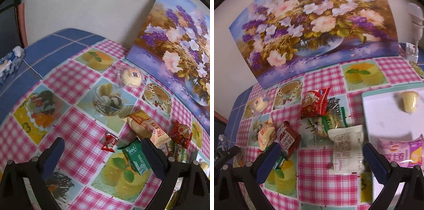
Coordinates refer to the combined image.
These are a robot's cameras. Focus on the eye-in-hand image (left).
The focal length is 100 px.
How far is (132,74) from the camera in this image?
0.246m

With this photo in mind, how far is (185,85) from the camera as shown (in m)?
0.278

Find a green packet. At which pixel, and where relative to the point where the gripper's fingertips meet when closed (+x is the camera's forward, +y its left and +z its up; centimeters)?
(136, 156), offset (3.8, -6.5, -5.7)

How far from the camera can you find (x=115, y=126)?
0.709 ft

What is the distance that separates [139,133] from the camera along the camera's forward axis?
18.7 centimetres

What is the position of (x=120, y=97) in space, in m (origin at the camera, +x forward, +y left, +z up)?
(0.258, -0.040, 0.021)

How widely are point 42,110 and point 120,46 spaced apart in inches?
16.43

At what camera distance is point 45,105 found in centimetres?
20.5

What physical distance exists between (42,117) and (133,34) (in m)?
0.478

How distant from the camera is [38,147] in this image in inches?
6.18

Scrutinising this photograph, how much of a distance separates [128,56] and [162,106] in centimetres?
22.2

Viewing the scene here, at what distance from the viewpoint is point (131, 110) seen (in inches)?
9.64

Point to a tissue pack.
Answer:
(6, 62)

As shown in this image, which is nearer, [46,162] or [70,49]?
[46,162]

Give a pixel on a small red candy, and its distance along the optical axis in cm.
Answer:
[110, 143], 17.9 cm

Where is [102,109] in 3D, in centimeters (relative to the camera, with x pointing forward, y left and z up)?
(23.0, 0.5, -1.0)

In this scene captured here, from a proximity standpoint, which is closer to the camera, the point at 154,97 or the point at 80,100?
the point at 80,100

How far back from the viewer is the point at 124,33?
376 mm

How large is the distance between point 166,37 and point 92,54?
0.274 m

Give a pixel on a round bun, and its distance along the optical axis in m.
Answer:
(131,77), 0.246 m

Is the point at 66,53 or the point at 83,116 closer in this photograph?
the point at 83,116
